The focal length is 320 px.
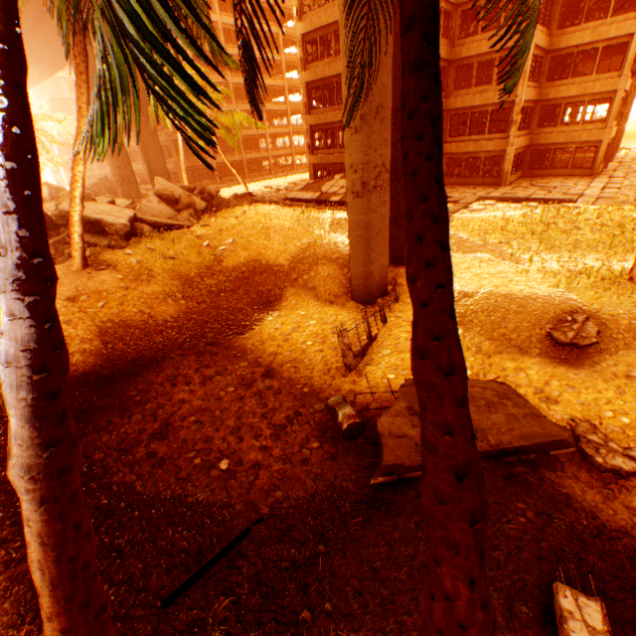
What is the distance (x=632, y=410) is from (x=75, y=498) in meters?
10.3

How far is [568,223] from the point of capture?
15141mm

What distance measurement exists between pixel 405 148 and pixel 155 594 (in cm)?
639

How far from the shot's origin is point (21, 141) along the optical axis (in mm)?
2145

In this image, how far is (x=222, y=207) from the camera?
22016 millimetres

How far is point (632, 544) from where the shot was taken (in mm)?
4840

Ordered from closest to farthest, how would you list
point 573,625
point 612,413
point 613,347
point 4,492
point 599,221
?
point 573,625, point 4,492, point 612,413, point 613,347, point 599,221

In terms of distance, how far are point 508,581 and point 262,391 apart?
22.2ft

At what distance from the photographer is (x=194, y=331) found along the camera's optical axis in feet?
39.6

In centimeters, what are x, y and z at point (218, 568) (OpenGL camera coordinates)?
(-152, -383, -486)

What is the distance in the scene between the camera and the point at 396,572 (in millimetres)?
4258

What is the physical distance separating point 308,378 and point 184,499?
461cm

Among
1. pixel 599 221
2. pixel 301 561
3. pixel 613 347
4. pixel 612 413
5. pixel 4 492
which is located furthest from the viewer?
pixel 599 221

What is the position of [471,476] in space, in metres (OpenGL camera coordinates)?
(1.03, -1.06, -2.13)

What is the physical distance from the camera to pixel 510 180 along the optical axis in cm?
2527

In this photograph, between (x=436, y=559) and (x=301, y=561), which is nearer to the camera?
(x=436, y=559)

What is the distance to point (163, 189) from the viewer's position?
745 inches

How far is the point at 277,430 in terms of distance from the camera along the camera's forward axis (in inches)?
300

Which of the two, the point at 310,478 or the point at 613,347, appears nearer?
the point at 310,478

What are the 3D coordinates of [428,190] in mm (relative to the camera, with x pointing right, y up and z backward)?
(842, 970, -2416)

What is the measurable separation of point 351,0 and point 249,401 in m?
8.22

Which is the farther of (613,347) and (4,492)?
(613,347)

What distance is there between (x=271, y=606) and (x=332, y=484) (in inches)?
85.6
